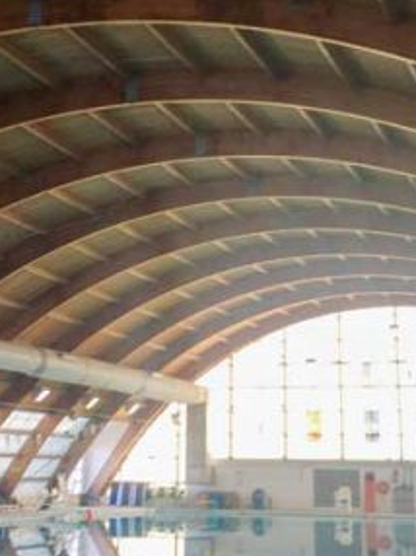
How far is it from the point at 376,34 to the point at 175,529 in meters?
37.6

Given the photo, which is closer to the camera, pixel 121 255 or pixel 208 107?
pixel 208 107

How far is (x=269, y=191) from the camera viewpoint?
37.2m

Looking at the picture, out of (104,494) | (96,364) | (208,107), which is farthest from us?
(104,494)

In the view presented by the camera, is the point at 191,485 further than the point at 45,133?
Yes

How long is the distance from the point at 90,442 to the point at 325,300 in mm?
14772

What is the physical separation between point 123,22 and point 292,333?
45.9m

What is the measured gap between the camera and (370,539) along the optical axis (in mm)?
48845

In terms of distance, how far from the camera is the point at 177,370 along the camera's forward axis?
6360 centimetres

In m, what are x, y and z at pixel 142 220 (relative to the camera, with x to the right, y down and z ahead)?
(-2.46, -2.18, 41.25)

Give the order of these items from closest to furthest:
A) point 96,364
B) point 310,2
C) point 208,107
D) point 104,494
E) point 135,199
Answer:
point 310,2 → point 208,107 → point 135,199 → point 96,364 → point 104,494

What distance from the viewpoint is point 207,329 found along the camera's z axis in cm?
5960

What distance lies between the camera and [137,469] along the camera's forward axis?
68122 mm

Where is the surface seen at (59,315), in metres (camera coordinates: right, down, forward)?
(-6.50, 1.61, 48.22)

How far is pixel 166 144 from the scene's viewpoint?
109 feet

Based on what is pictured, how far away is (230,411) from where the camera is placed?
67231 mm

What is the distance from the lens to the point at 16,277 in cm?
4185

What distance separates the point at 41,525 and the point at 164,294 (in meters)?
11.2

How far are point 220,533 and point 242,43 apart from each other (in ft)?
104

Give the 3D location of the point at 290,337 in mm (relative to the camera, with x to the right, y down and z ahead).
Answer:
(4983, 3498, 66549)

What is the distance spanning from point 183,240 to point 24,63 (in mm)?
18146

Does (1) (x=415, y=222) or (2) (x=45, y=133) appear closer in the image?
(2) (x=45, y=133)

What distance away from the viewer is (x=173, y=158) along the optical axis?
1291 inches
